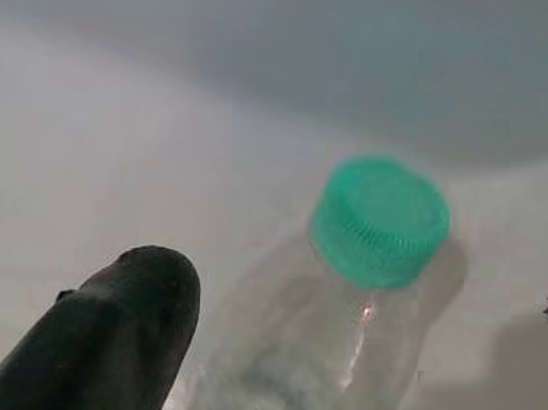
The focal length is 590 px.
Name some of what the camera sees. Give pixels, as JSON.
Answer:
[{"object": "clear bottle", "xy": [296, 387]}]

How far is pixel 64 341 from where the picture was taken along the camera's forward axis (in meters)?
0.07

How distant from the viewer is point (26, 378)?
6.5cm

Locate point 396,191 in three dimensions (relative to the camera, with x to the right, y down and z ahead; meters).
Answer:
(0.026, -0.003, 0.124)

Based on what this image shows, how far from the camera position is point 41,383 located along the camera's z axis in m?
0.06

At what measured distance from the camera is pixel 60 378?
0.214 ft

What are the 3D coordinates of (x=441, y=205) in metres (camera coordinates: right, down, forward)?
(0.036, 0.000, 0.125)

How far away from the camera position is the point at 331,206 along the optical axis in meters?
0.12

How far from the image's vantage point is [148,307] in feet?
0.27

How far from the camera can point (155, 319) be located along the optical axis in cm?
8.3

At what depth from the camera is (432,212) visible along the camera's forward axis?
12.4cm
